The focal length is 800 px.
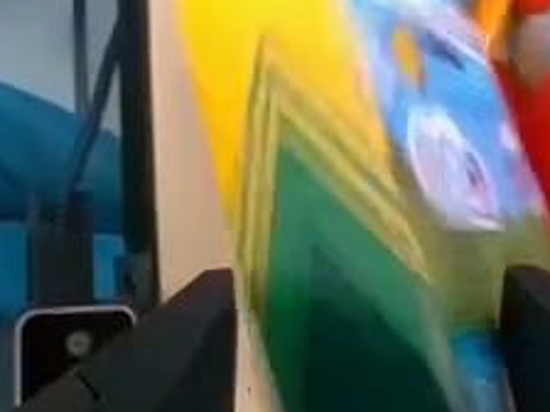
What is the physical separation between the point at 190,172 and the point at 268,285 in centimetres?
17.8

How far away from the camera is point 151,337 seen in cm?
8.3

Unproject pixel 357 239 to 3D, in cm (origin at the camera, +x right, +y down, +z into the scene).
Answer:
(1.0, 0.4, 10.0)

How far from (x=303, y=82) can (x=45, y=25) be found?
7.302ft

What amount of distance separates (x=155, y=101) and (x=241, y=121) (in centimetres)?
19.4

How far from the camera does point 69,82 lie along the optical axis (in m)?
2.06

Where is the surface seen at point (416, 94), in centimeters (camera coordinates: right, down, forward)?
(2.0, -1.5, 10.9)

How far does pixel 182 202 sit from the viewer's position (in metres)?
0.28

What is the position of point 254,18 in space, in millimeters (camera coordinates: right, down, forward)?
(-3, -26, 109)

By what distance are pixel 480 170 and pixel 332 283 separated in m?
0.03

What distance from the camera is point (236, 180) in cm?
11.0

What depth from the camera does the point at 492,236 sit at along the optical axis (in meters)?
0.11

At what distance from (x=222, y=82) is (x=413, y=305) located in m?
0.04

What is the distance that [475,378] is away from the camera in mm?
95

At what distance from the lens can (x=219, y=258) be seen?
26.7cm

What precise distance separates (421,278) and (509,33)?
102 mm

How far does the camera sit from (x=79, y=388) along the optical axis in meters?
0.07

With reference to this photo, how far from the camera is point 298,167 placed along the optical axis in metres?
0.10
